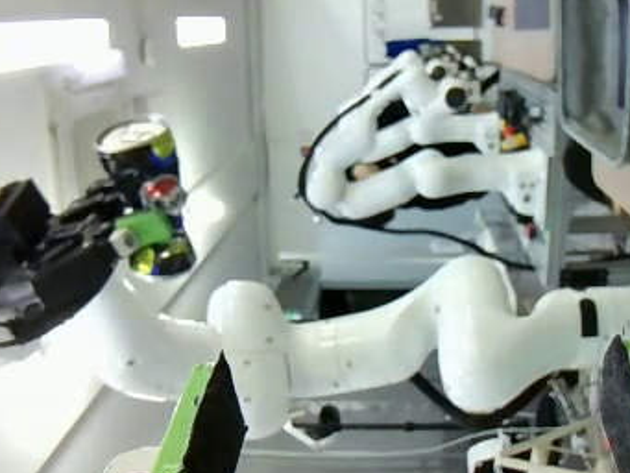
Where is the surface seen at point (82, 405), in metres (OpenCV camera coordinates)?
(-1.042, 0.756, 2.843)

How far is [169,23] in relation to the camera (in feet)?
13.249

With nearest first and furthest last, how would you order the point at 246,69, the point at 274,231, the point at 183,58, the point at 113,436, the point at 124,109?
the point at 113,436
the point at 124,109
the point at 183,58
the point at 246,69
the point at 274,231

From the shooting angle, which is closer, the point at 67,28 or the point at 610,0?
the point at 610,0

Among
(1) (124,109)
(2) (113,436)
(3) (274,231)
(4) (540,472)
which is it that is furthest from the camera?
(3) (274,231)

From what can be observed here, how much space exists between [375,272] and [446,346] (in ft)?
18.947

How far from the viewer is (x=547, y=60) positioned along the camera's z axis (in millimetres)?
1754

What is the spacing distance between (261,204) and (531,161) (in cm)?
463.2

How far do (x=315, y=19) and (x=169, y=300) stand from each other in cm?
332.6

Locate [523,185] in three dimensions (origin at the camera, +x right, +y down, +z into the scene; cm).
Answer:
(62.0, -14.8, 194.9)

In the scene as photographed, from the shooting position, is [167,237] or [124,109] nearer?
[167,237]

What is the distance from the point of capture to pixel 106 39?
3.197 meters

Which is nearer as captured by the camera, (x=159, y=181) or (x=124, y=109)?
(x=159, y=181)

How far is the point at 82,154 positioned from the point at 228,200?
7.578ft

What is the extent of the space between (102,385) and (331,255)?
374.5 centimetres

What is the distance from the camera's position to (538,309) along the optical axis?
2.926 ft

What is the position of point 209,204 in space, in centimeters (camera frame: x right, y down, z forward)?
(-76.0, -22.6, 483.4)

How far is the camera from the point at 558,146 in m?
1.810

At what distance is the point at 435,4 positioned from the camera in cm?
604.7

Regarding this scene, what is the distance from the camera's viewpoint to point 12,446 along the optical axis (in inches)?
89.76

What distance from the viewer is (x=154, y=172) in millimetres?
466

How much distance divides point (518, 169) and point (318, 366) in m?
1.260

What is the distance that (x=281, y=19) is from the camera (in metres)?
6.115
